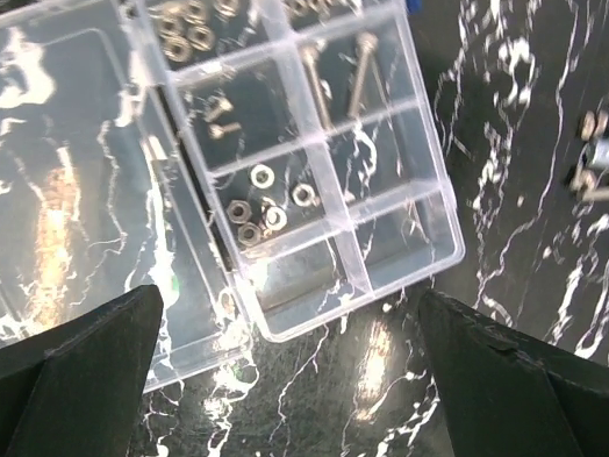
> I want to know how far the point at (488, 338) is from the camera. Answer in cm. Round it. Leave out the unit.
10
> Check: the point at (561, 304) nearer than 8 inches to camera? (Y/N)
N.
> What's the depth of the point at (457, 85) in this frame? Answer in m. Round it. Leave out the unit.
0.30
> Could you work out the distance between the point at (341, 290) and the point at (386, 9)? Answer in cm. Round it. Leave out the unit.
16
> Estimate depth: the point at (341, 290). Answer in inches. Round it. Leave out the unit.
11
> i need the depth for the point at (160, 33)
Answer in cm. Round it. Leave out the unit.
25
